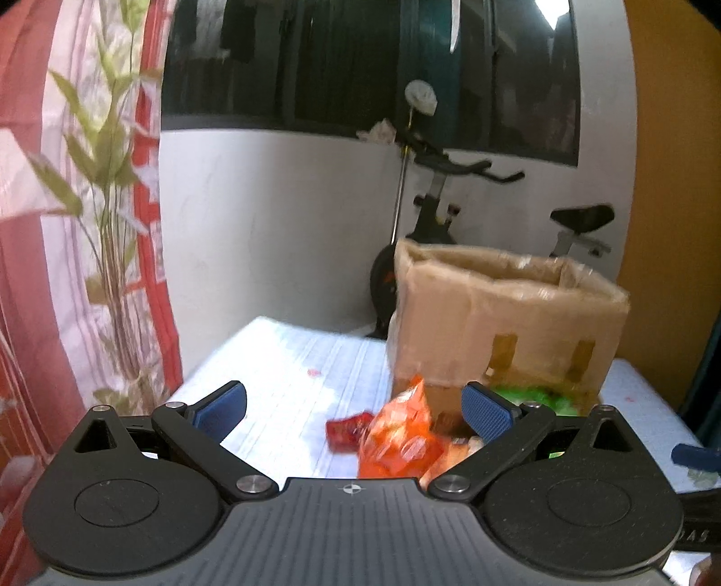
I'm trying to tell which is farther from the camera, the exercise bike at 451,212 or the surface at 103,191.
The exercise bike at 451,212
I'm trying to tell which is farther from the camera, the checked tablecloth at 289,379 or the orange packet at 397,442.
The checked tablecloth
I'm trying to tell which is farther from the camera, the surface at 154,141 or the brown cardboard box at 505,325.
The surface at 154,141
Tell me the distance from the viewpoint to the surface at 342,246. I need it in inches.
62.5 inches
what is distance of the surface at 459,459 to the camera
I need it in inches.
13.3 inches
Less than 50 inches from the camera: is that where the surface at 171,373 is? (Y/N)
Y
